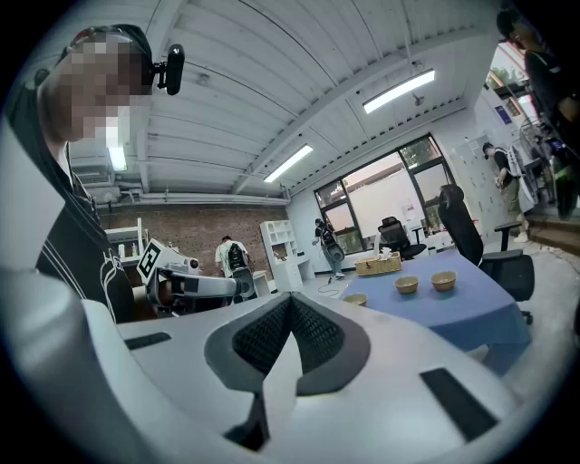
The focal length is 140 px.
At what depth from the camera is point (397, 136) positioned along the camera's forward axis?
87.89 inches

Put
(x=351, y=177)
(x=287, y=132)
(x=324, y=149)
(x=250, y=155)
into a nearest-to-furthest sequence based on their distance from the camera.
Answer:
(x=287, y=132)
(x=250, y=155)
(x=324, y=149)
(x=351, y=177)

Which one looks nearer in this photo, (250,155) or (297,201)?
(250,155)

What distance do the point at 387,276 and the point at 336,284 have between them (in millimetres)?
2393

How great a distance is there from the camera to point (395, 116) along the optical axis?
1.882 meters

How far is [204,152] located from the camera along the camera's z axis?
6.131 feet

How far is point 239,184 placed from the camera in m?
2.973

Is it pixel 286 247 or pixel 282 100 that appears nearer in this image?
pixel 282 100

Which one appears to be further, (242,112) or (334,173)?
(334,173)

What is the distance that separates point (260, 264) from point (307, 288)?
1331 millimetres

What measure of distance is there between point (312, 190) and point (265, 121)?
8.759ft

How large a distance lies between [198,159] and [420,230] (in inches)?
167.67

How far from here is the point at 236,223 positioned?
327.6cm

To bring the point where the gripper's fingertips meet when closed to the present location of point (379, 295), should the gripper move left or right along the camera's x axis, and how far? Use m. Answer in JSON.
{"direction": "right", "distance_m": 0.415}

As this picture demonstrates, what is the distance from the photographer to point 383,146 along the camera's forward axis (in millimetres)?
2642

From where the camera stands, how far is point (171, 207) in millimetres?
2279

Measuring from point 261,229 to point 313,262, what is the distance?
1.904 meters

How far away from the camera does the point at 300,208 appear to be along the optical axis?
4.433m

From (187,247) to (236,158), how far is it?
201.6 cm

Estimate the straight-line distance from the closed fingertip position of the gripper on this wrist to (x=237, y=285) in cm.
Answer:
9.7

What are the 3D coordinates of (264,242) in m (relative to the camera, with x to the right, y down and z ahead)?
(-0.779, 0.429, 3.638)

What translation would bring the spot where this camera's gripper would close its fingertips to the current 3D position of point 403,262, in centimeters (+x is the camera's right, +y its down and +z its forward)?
(78.6, 19.9, 68.0)

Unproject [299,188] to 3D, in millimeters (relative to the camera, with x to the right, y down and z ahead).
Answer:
(212, -1224, 4211)

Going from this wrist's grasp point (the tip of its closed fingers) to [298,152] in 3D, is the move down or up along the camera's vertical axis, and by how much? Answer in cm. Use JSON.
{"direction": "up", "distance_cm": 129.1}

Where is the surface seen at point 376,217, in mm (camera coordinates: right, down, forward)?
(2111, -242, 3119)

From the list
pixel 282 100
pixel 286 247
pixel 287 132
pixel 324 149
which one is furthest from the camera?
pixel 286 247

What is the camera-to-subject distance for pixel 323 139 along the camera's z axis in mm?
2400
